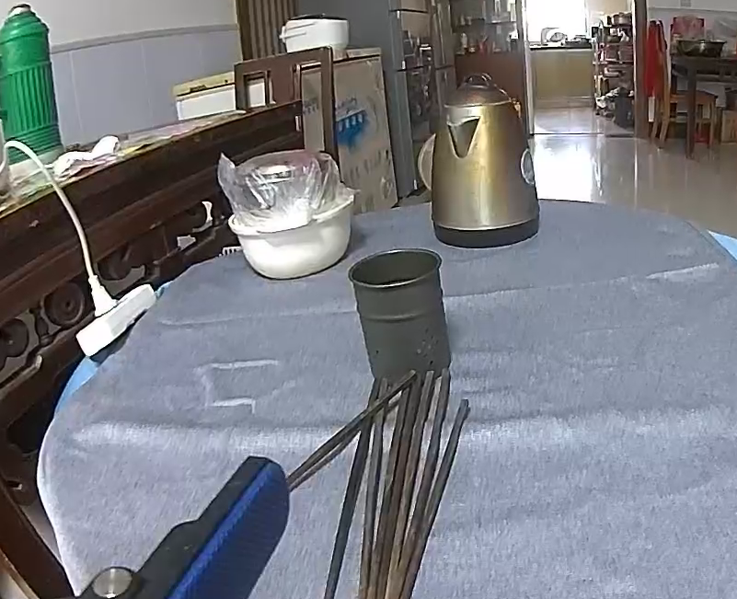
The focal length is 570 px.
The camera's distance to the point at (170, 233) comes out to 900 millimetres.
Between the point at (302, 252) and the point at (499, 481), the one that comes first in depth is the point at (499, 481).
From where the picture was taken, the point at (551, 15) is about 4219 millimetres away.
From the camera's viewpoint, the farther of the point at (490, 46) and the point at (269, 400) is the point at (490, 46).
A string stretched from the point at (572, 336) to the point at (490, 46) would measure 4495 millimetres.
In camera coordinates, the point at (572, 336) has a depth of 528 millimetres.
